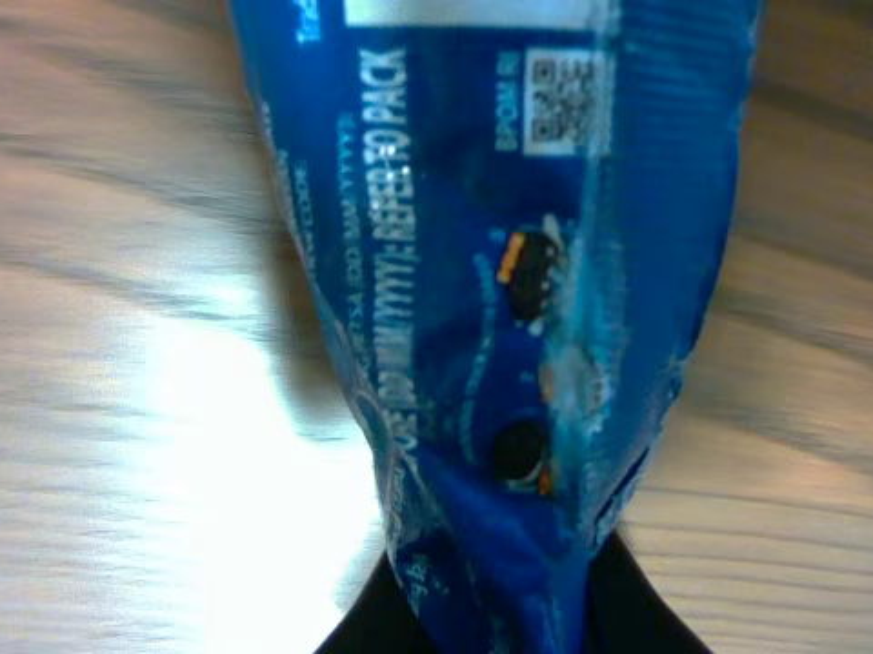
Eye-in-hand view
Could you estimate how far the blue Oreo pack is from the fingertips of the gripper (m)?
About 0.07 m.
